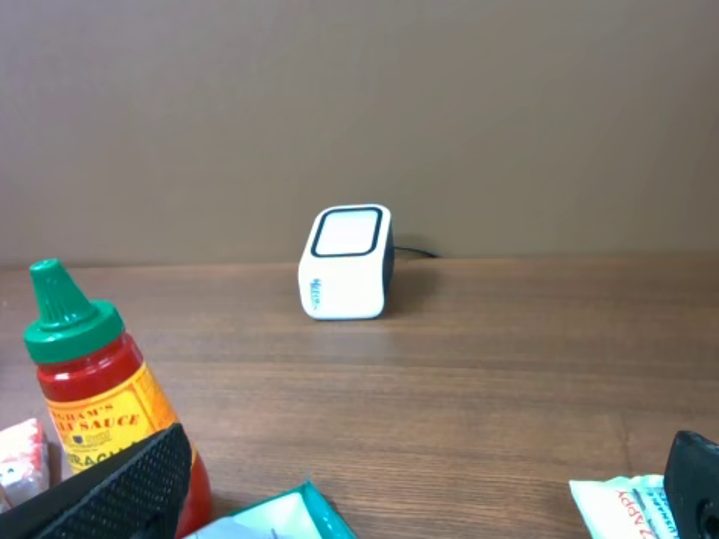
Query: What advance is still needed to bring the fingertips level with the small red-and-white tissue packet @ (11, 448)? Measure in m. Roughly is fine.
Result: 0.19 metres
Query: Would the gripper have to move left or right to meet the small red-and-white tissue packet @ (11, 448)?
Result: left
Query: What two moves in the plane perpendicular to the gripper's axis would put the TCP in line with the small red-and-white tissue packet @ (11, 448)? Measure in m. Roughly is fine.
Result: 0.30 metres left / 0.19 metres down
